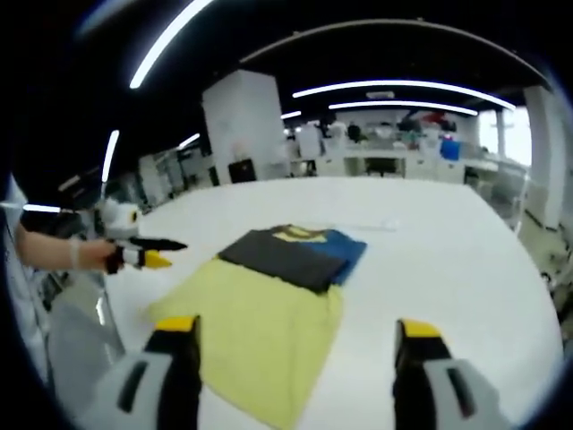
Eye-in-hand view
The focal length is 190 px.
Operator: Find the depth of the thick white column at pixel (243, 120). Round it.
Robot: The depth is 2.47 meters.
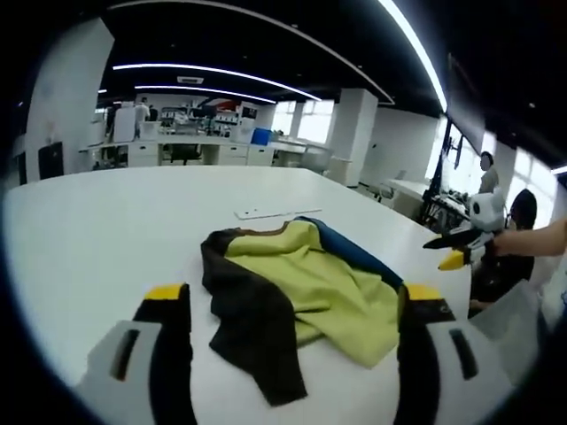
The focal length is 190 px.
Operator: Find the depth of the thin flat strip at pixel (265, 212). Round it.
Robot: The depth is 0.54 meters.
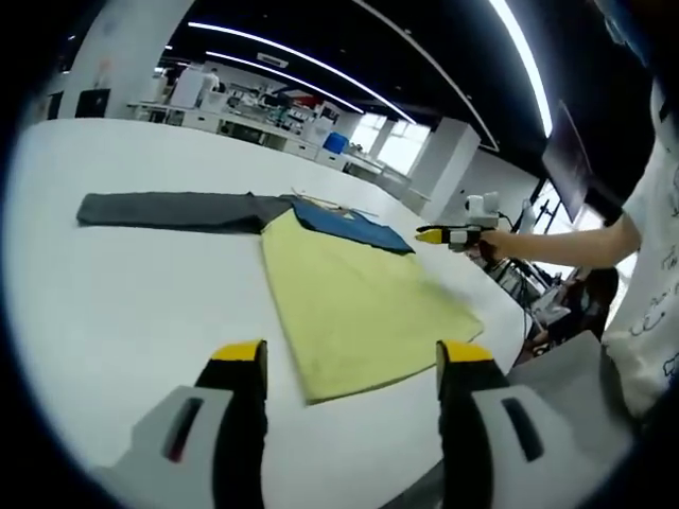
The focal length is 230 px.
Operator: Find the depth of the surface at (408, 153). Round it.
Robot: The depth is 5.62 meters.
